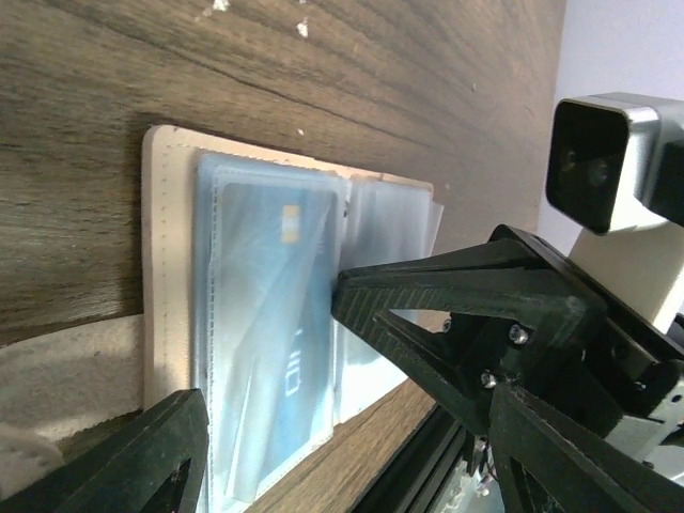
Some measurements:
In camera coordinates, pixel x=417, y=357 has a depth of 14.9 cm.
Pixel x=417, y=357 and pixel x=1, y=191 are 12.4 cm apart.
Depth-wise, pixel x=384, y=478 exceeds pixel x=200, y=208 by 14.8 cm.
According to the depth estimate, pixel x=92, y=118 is 7.9 cm from the camera.
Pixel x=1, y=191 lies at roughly 6.8 cm from the camera.
